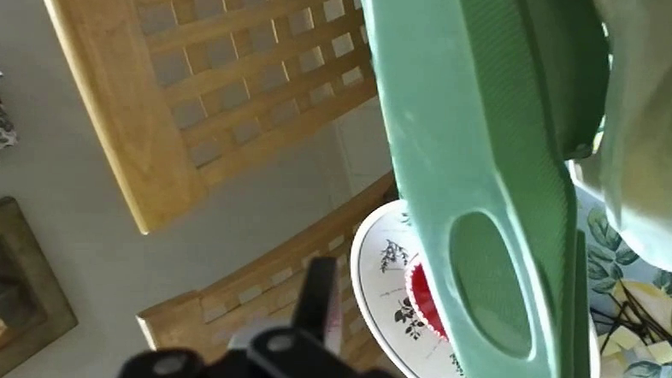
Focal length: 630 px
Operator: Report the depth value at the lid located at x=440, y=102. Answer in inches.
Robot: Approximately 5.6 in
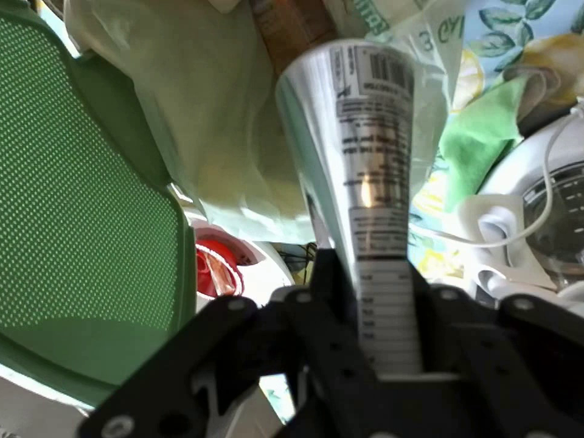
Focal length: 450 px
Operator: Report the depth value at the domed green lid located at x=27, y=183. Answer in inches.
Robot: Approximately 10.0 in
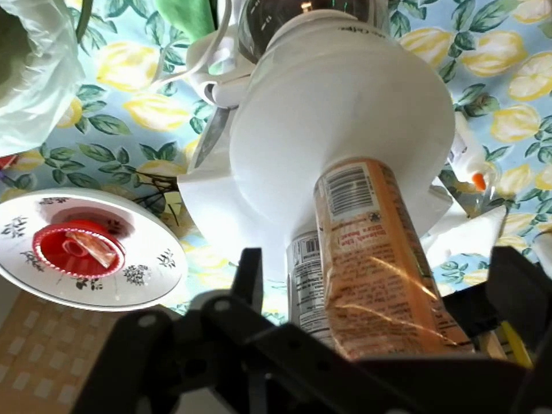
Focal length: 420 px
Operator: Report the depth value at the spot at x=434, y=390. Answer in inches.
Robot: Approximately 3.3 in
